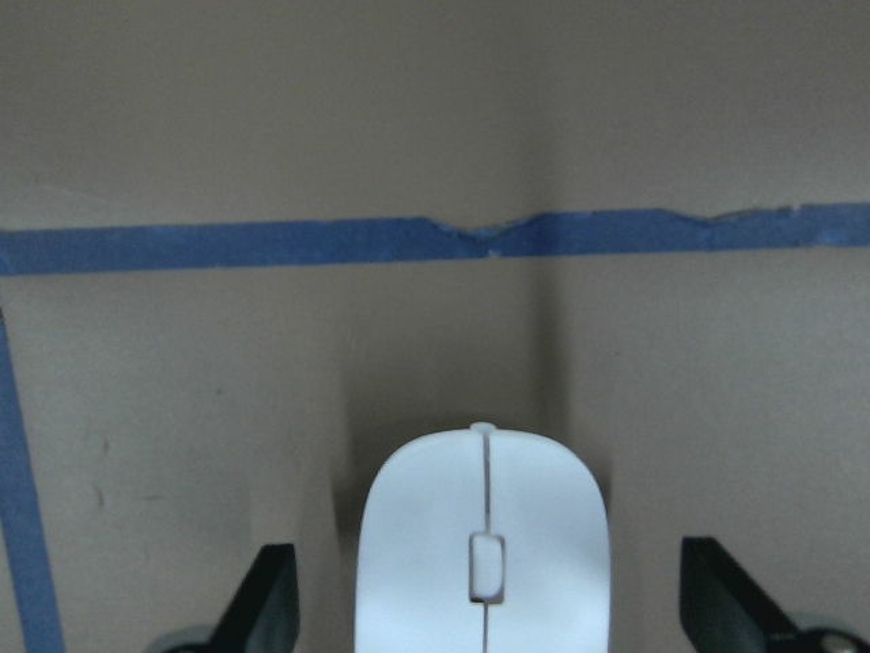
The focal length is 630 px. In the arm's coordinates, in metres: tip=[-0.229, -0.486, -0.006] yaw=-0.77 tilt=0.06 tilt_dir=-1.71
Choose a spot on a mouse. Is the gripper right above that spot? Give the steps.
Mouse: pixel (484, 540)
Spot straight below the gripper: (484, 554)
Gap right in the picture ≈ -0.002 m
Gap up in the picture ≈ 0.013 m
Picture right, in the arm's axes = (cos(yaw), sin(yaw)) = (cos(-0.77), sin(-0.77)) = (0.718, -0.696)
Picture up, in the arm's axes = (-sin(yaw), cos(yaw)) = (0.696, 0.718)
Move = gap right × picture right + gap up × picture up = -0.002 × (0.718, -0.696) + 0.013 × (0.696, 0.718) = (0.008, 0.011) m
Goal = tip + move = (-0.229, -0.486) + (0.008, 0.011) = (-0.221, -0.475) m
Distance to move = √(0.008² + 0.011²) = 0.014 m
Lined up (within 0.02 m)? 0.014 < 0.02, so yes
